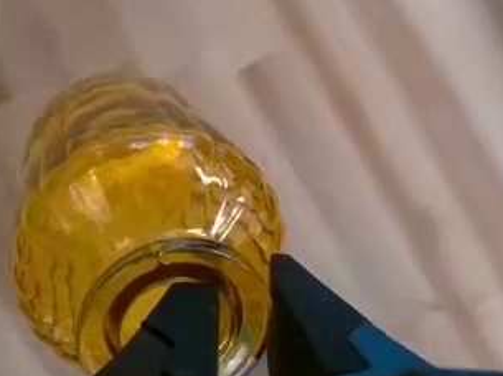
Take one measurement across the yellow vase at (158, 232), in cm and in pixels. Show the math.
Physical size ≈ 5.3 cm
Edge pixels: (22, 213), (277, 249)
Size in pixels = √((277 - 22)² + (249 - 213)²) = 258 px
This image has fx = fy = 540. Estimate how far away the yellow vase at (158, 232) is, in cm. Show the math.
Distance from the camera = focal length · physical size / size in pixels = 540 · 5.3 / 258 = 11.1 cm
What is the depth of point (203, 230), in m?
0.10
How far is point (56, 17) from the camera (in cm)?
35.5
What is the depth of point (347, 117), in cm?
35.8
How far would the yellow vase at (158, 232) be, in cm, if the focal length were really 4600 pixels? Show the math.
Distance from the camera = focal length · physical size / size in pixels = 4600 · 5.3 / 258 = 94.5 cm
